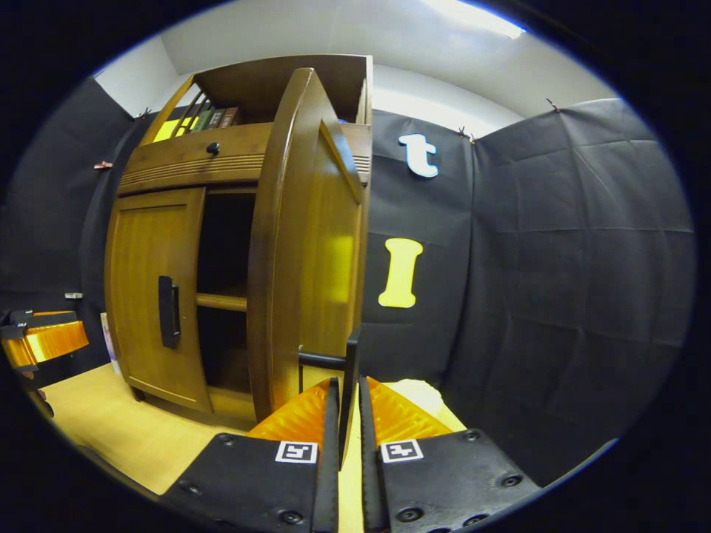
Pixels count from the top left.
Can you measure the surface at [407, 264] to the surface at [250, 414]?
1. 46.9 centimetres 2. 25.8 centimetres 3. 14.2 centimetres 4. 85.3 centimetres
4
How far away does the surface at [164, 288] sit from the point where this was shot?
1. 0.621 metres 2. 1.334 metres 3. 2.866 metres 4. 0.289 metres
4
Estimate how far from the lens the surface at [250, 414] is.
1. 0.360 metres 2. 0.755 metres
1
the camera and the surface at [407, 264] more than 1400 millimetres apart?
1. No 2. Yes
1
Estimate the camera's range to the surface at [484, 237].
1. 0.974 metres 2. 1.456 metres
1
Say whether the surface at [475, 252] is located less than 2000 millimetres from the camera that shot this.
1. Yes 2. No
1
